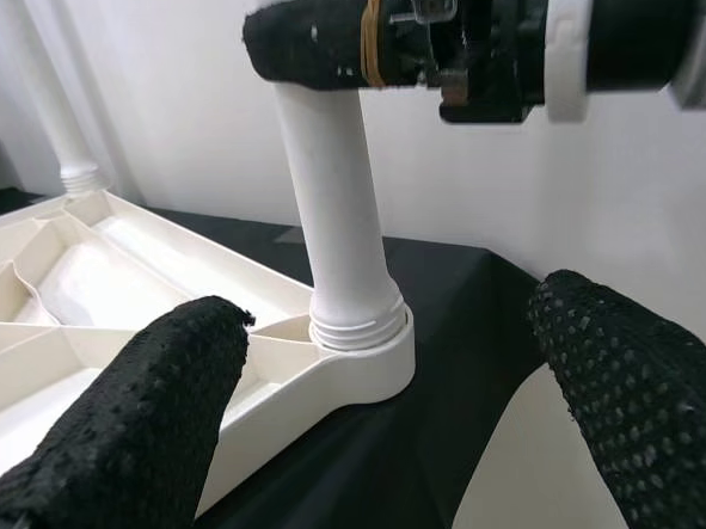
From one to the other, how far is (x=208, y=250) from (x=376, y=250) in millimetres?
209

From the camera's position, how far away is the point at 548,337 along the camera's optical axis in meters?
0.09

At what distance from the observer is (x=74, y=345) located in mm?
310

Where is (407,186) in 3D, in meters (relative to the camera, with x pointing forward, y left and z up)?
(0.458, -0.051, 0.072)

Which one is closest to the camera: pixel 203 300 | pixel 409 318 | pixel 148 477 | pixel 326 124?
pixel 148 477

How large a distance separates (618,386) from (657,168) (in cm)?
32.0

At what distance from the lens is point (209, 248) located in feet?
1.36

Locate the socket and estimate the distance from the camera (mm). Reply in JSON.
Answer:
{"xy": [384, 371], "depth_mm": 258}

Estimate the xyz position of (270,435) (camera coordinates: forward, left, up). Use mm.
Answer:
(231, 39, -80)

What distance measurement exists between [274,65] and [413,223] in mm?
290

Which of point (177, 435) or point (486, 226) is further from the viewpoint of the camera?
point (486, 226)

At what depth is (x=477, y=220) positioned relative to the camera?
1.408 feet

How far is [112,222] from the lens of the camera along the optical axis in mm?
555

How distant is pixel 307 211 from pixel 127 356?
17.5cm

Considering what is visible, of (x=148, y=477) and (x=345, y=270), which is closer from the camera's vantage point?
(x=148, y=477)

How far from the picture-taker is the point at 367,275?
0.838ft

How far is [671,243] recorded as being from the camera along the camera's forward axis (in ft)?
1.13

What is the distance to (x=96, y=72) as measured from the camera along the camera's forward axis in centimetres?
69.0
